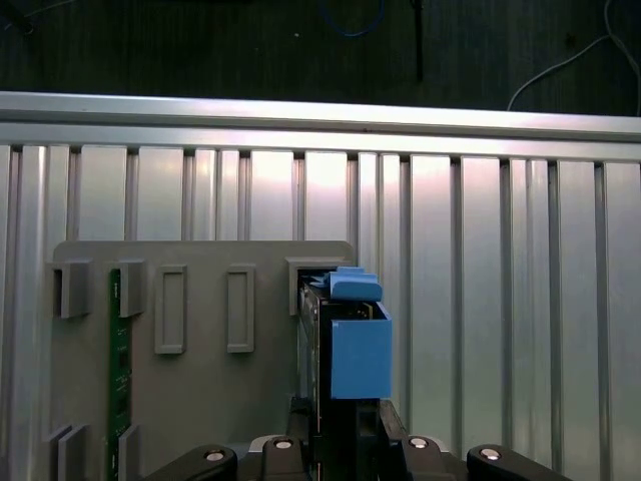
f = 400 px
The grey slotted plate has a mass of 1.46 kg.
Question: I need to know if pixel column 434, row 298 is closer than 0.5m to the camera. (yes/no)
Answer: yes

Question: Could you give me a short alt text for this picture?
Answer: Gripper working at a grey slotted fixture

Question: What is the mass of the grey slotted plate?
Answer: The grey slotted plate has a mass of 1.46 kg.

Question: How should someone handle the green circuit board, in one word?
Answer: Carefully

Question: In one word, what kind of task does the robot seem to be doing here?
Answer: Assembly

